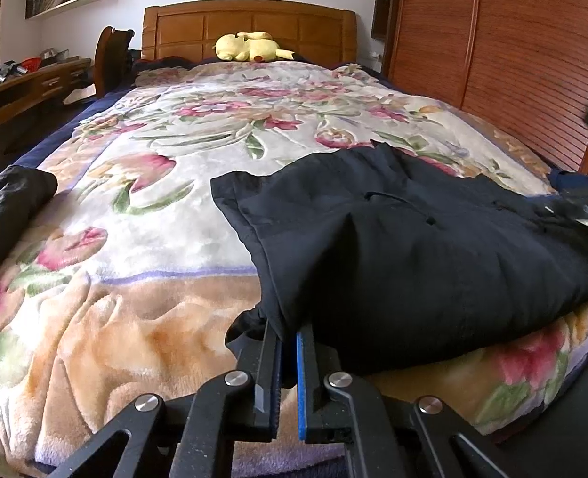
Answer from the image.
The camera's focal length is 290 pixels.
Operator: What's the distance to the yellow plush toy located at (248,47) from the camera position, in meters? Round it. Number only.
Robot: 1.36
Operator: Kindly provide the distance between the flowered blanket located at (166,237) and the yellow plush toy located at (248,47). [meters] Round it. Number only.
Robot: 1.55
Operator: depth from camera for the flowered blanket located at (166,237)
[meters] Round it. Number only.
Robot: 0.24
